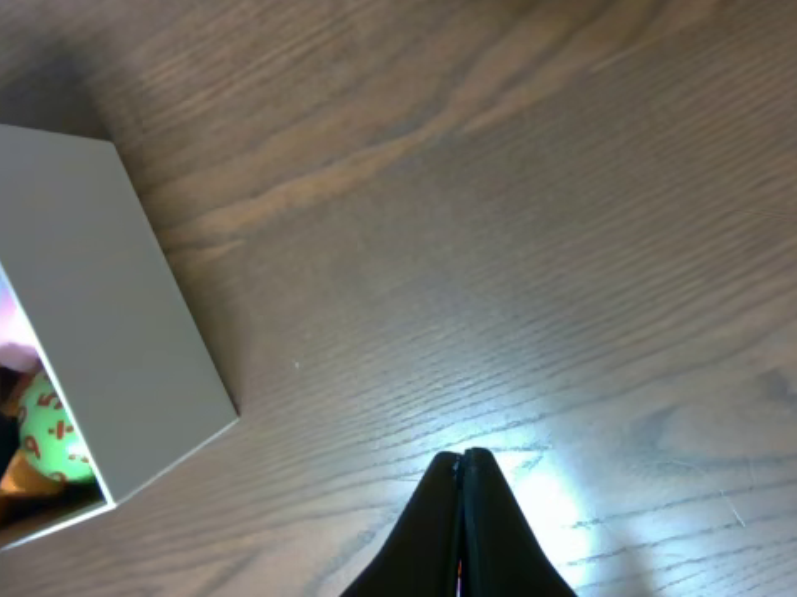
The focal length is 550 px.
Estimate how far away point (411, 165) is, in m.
0.30
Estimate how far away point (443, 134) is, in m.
0.29
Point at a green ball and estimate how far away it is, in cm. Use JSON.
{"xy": [52, 446], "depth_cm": 26.8}
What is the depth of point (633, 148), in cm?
28.0
